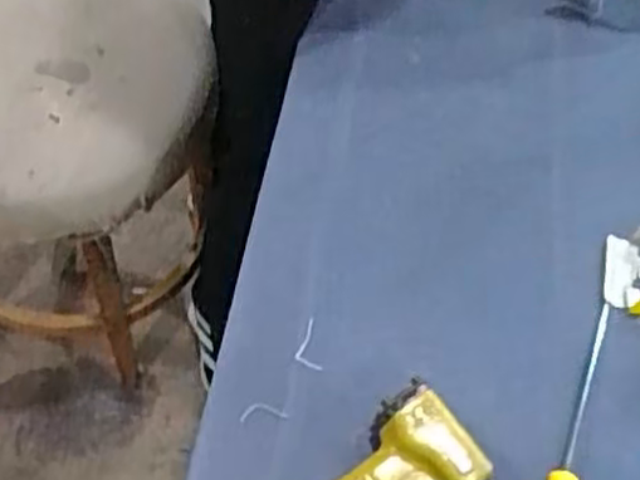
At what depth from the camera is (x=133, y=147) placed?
3.809 ft

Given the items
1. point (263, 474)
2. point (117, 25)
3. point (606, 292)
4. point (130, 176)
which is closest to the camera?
point (263, 474)

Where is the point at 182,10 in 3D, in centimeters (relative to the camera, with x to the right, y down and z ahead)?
(-19.0, -31.8, 126.8)

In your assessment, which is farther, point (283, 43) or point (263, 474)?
point (283, 43)

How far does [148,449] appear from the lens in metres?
1.54

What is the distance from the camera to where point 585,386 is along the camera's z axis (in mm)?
769

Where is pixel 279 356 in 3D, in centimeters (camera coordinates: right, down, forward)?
(-3.4, 9.7, 77.8)

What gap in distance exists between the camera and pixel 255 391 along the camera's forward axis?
0.76 meters

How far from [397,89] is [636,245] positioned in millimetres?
287

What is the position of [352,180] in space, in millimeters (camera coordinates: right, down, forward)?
(31, -57, 873)

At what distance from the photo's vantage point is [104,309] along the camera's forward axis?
1.46 metres

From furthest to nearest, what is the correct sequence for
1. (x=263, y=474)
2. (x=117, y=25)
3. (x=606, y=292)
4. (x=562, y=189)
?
(x=117, y=25), (x=562, y=189), (x=606, y=292), (x=263, y=474)

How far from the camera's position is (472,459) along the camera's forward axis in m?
0.70

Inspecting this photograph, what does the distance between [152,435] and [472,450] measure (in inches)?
38.14

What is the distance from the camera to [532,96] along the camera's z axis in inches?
37.52

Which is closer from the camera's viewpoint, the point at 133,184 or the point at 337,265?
the point at 337,265

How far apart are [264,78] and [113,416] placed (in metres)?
0.65

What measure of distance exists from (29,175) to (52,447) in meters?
0.64

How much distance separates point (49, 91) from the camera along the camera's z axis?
3.949ft

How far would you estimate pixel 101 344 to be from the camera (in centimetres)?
159.5

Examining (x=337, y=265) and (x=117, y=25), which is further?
(x=117, y=25)

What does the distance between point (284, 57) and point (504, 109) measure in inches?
19.83

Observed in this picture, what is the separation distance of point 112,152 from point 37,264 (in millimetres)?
765
